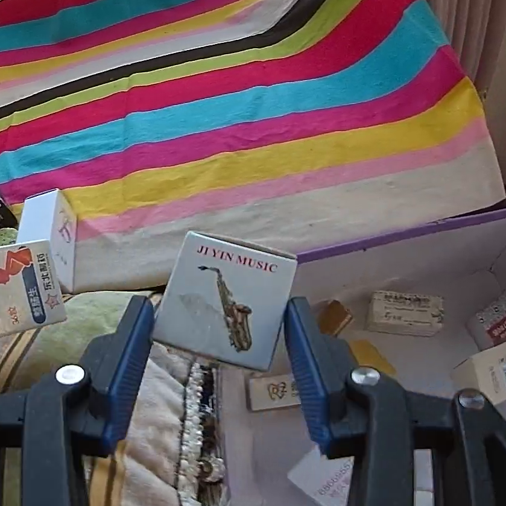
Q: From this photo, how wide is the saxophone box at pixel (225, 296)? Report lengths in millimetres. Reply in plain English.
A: The saxophone box at pixel (225, 296) is approximately 38 mm in width.
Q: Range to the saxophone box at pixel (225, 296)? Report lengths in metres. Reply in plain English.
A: In camera coordinates, the saxophone box at pixel (225, 296) has a depth of 0.114 m.
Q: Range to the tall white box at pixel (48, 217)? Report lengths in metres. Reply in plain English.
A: The distance between the lens and the tall white box at pixel (48, 217) is 0.285 m.
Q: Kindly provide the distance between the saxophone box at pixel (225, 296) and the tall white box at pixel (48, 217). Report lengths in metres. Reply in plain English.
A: Measured point to point, the saxophone box at pixel (225, 296) and the tall white box at pixel (48, 217) are 0.224 m apart.
